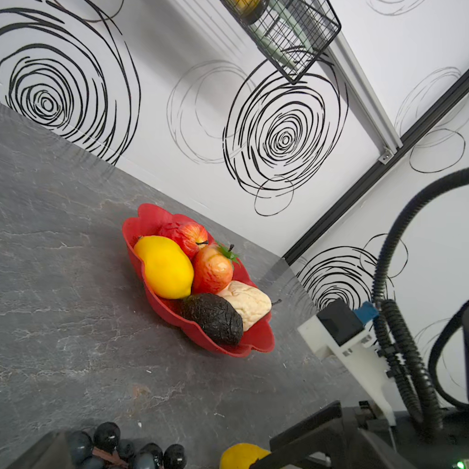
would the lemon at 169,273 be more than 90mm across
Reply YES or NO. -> NO
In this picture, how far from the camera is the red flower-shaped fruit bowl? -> about 409mm
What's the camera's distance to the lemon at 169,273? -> about 363mm
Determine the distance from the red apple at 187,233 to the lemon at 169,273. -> about 72mm
